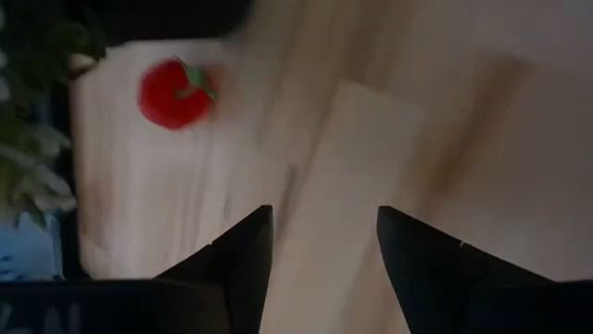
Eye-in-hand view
(1) Let's figure out how wide the red tomato-like toy at (x=176, y=96) is.
Solution: 1.6in.
